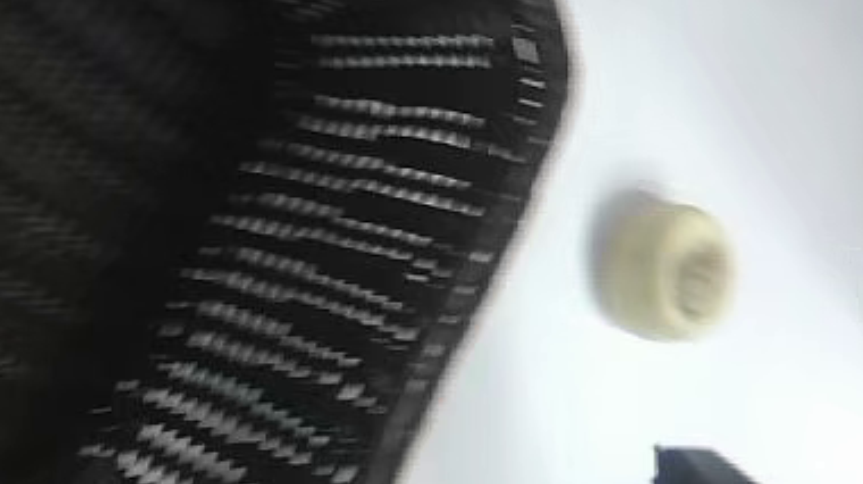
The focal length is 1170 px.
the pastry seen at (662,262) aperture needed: 6.5 centimeters
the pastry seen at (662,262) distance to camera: 52.3 centimeters
